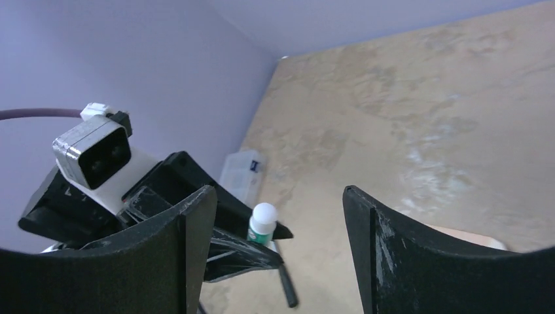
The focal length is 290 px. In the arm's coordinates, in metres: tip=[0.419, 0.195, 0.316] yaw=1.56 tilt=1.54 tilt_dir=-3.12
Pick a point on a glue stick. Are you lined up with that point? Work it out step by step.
Glue stick: pixel (262, 222)
Spot straight below the gripper: (476, 309)
Offset right in the image: about -0.048 m
Offset up in the image: about 0.024 m
Image right, in the arm's axes = (cos(yaw), sin(yaw)) = (cos(1.56), sin(1.56)) = (0.011, 1.000)
Image up, in the arm's axes = (-sin(yaw), cos(yaw)) = (-1.000, 0.011)
Move = offset right * image right + offset up * image up = -0.048 * (0.011, 1.000) + 0.024 * (-1.000, 0.011) = (-0.025, -0.048) m
Target = tip + move = (0.419, 0.195) + (-0.025, -0.048) = (0.394, 0.147) m
Length of the move = sqrt((-0.025)^2 + (-0.048)^2) = 0.054 m
Lined up (within 0.02 m)? 0.054 >= 0.02, so no
